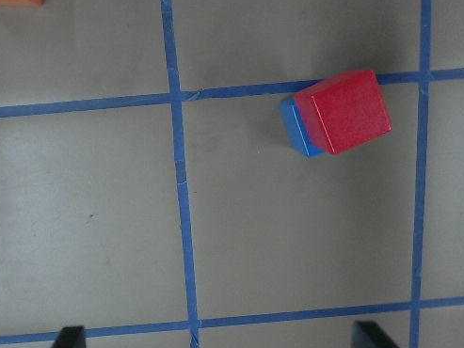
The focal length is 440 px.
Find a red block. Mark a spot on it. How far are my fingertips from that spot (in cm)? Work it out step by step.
Where the fingertips would meet: at (215, 333), depth: about 16.0 cm
Red block: at (344, 110), depth: about 32.7 cm
Ahead = object depth - fingertip depth = 32.7 - 16.0 = 16.7 cm
Right of the fingertips: about 10.8 cm
Down from the fingertips: about -10.6 cm
Straight-line distance = sqrt(ahead^2 + right^2 + down^2) = sqrt(16.7^2 + 10.8^2 + (-10.6)^2) = 22.5 cm
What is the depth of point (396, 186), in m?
0.438
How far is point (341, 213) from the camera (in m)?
0.443
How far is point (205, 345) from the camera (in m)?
0.471
